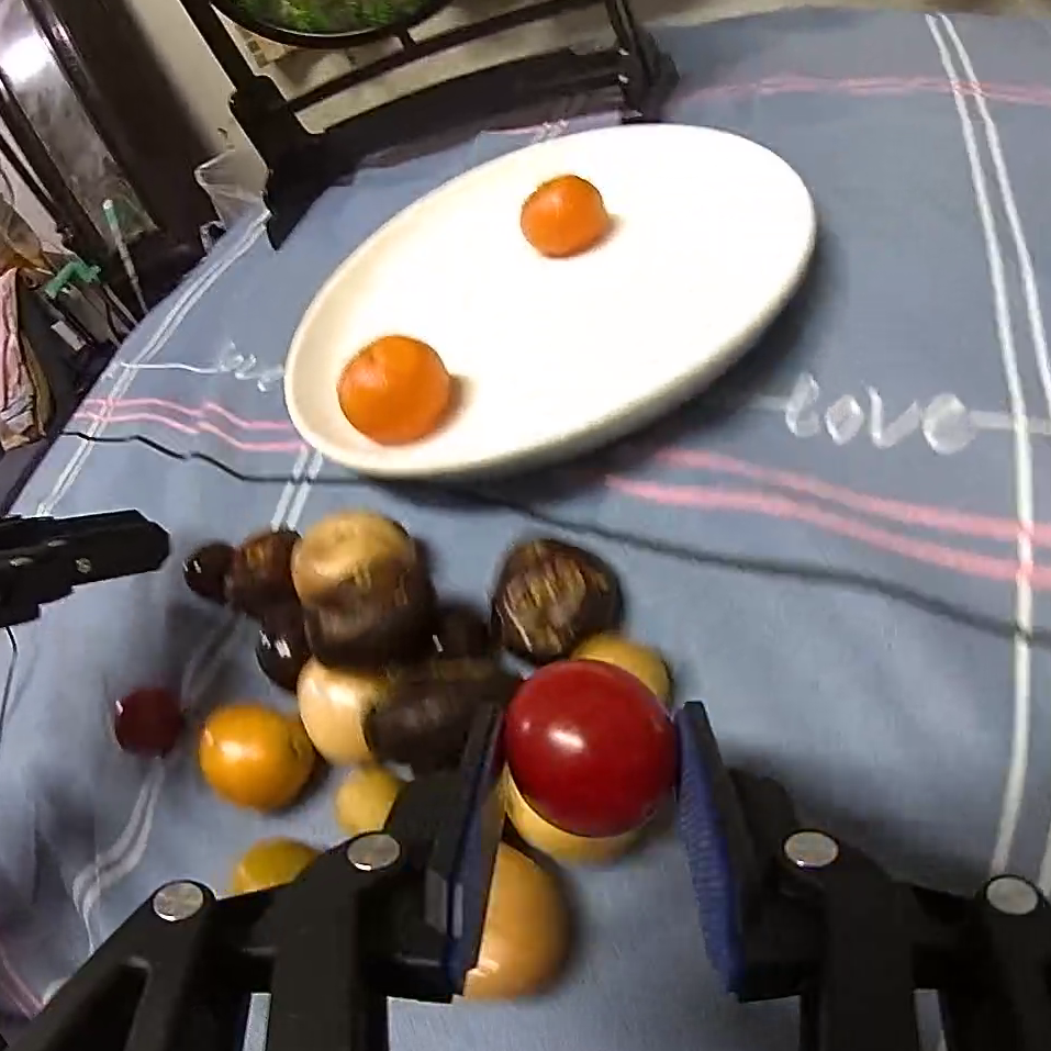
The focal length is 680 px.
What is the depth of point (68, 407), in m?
1.61
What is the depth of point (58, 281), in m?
1.27
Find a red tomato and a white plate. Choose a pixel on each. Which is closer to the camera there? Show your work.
Red tomato: at (589, 739), depth ≈ 10.6 cm
White plate: at (570, 353), depth ≈ 27.8 cm
Comparison: 10.6 < 27.8
Closer to the camera: red tomato
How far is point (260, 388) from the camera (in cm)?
36.9
